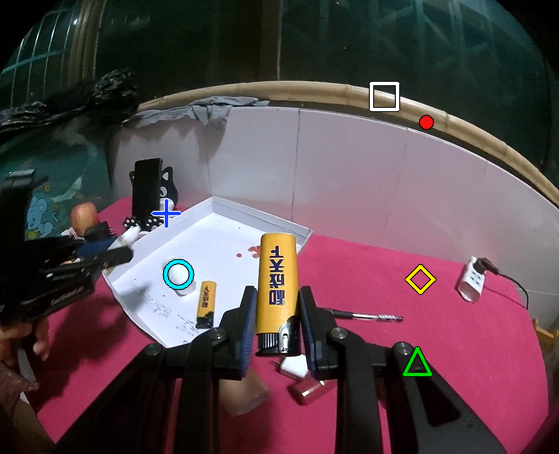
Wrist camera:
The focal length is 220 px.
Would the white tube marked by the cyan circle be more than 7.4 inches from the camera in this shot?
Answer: Yes
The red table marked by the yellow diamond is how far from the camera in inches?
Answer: 13
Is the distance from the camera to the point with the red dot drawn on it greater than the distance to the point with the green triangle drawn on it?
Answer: Yes
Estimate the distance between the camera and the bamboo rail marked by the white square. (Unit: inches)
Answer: 12
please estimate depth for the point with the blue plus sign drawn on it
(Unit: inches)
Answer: 18
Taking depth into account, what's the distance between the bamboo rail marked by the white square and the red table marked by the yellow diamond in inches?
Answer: 14
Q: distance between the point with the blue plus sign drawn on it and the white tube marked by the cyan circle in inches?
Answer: 9
